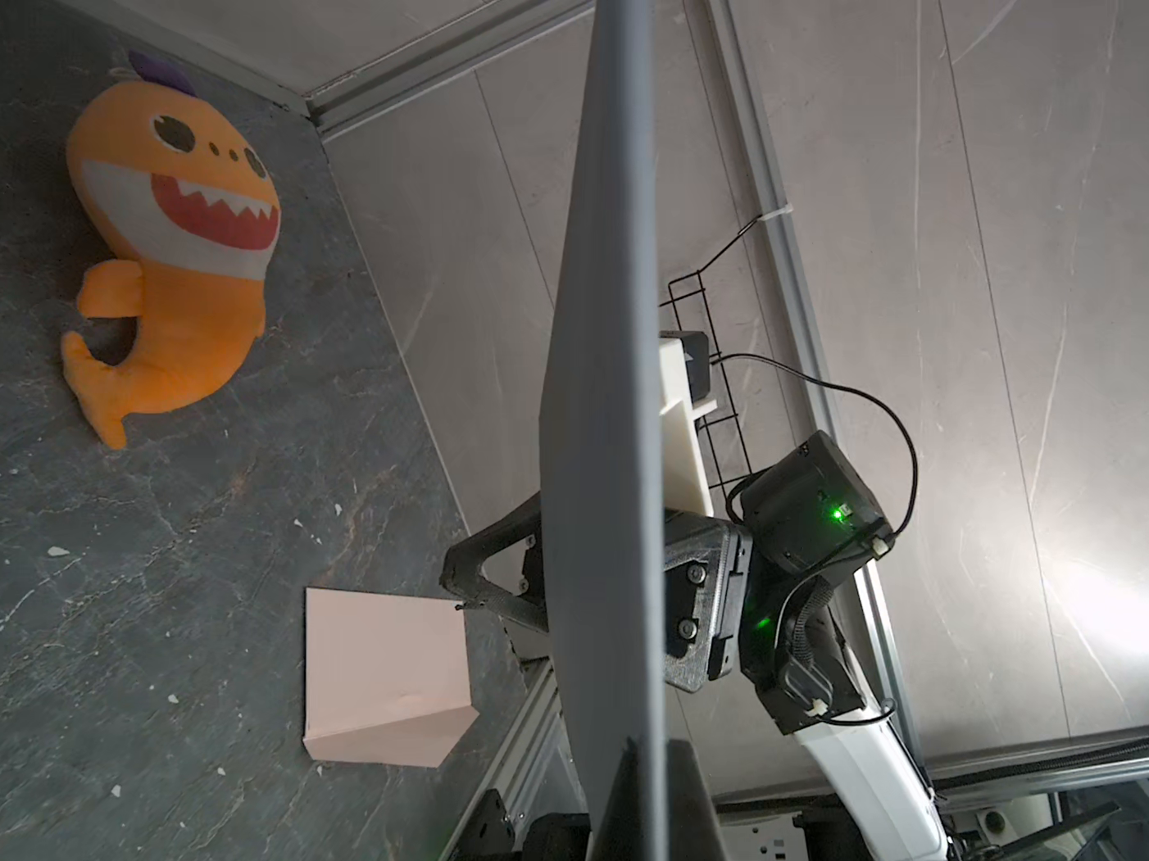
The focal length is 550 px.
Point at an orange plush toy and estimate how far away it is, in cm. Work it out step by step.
Pixel: (175, 189)
Endpoints: (167, 410), (176, 69)
Apparent size = √((176 - 167)² + (410 - 69)²) = 341 px
Real size ≈ 22.0 cm
Depth = focal length · real size / apparent size = 550 · 22.0 / 341 = 35.5 cm
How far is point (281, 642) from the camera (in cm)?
43.1
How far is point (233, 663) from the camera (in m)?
0.390
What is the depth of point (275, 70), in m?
0.595
